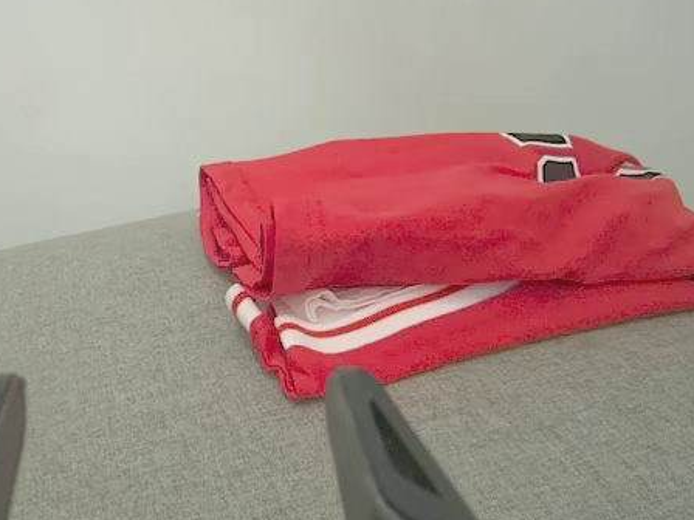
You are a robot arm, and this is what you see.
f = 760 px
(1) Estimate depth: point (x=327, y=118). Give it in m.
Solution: Roughly 0.621 m.
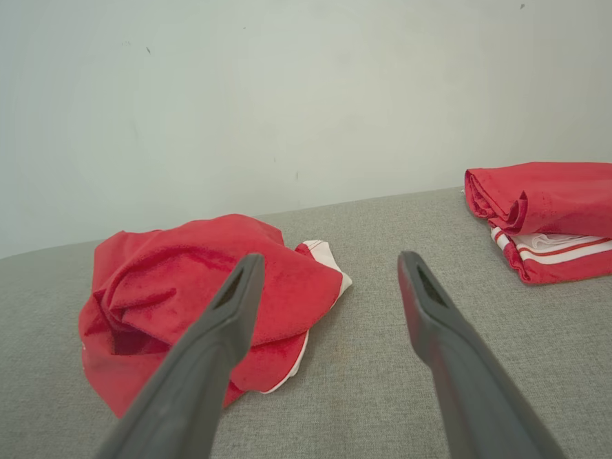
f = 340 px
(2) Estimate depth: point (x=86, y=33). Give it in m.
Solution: Roughly 0.580 m.
